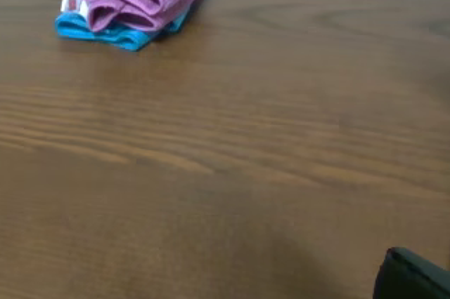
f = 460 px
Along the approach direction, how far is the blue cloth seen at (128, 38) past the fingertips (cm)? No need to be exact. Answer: 38 centimetres
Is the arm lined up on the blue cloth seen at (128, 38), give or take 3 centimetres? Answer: no
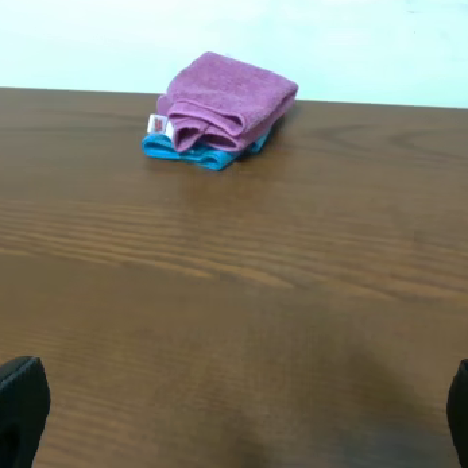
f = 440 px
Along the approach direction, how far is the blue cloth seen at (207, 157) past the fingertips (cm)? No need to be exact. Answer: 38 centimetres
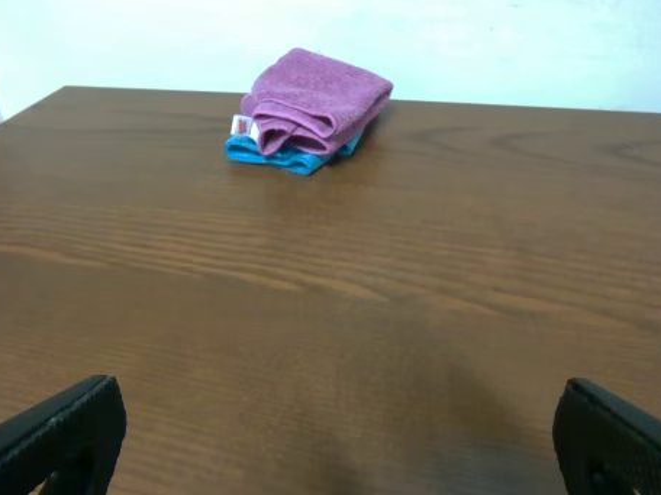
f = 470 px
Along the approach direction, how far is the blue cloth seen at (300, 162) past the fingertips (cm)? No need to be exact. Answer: 38 centimetres
